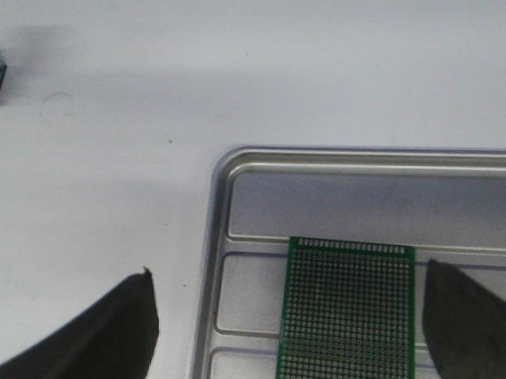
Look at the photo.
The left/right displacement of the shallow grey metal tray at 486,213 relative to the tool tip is 9.6 centimetres to the right.
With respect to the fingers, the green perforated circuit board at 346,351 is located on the right.
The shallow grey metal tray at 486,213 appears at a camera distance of 21.5 centimetres.
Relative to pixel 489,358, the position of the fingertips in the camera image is higher.
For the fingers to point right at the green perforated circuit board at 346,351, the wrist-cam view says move down.
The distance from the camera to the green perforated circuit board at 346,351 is 19.9 centimetres.
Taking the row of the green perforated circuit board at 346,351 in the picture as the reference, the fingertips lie above it.
